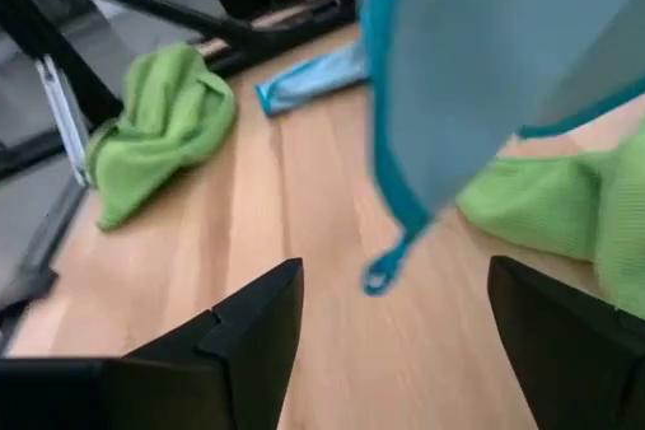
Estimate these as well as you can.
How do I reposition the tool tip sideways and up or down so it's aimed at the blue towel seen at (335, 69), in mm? left by 31, then up by 39
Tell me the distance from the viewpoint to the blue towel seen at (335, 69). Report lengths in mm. 395
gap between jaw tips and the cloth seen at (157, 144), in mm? 332
